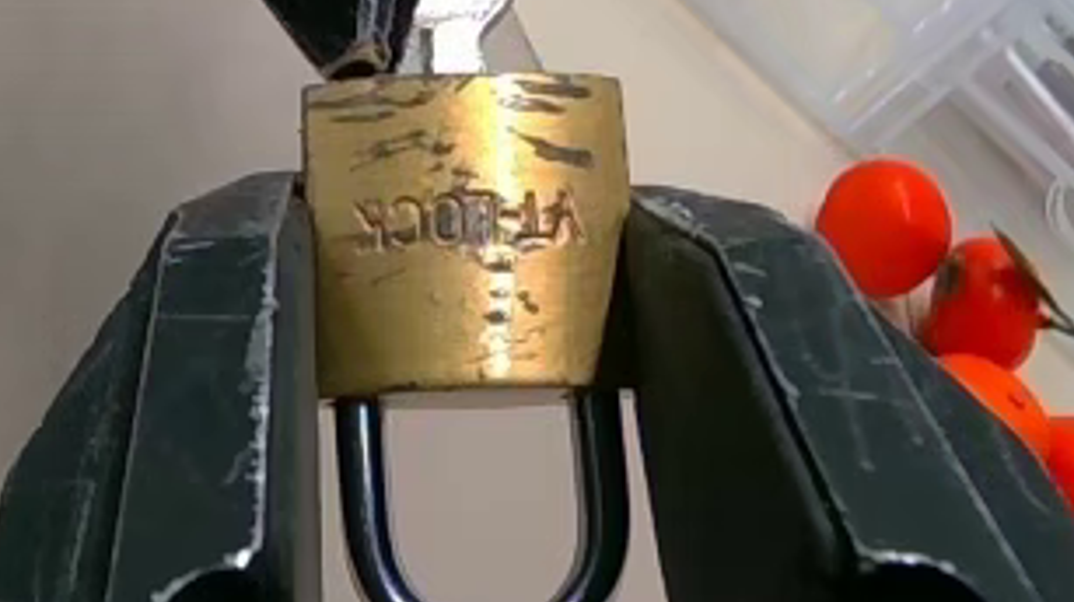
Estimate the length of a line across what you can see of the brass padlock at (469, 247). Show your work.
Real span: about 2.3 cm
Opposite edges: (463, 73), (474, 388)
Span in pixels = sqrt((474 - 463)^2 + (388 - 73)^2) = 315 px
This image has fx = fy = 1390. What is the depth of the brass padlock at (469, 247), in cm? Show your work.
Depth = focal length * real span / span in pixels = 1390 * 2.3 / 315 = 10.1 cm
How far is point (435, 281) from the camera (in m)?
0.097
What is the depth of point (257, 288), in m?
0.083
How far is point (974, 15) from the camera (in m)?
0.439
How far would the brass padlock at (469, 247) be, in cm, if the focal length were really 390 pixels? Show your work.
Depth = focal length * real span / span in pixels = 390 * 2.3 / 315 = 2.8 cm
